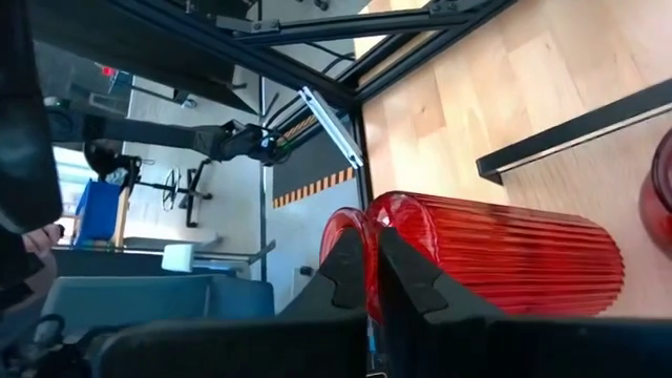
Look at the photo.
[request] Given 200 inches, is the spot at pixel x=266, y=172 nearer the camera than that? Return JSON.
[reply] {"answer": true}
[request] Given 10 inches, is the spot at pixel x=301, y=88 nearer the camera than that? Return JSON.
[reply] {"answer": false}
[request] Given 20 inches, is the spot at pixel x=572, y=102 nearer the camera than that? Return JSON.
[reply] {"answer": true}
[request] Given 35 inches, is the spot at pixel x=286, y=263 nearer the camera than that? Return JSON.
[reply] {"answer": false}
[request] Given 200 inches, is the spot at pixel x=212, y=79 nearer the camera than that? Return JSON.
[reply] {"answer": true}
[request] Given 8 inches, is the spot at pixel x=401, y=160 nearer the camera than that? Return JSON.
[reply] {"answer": false}
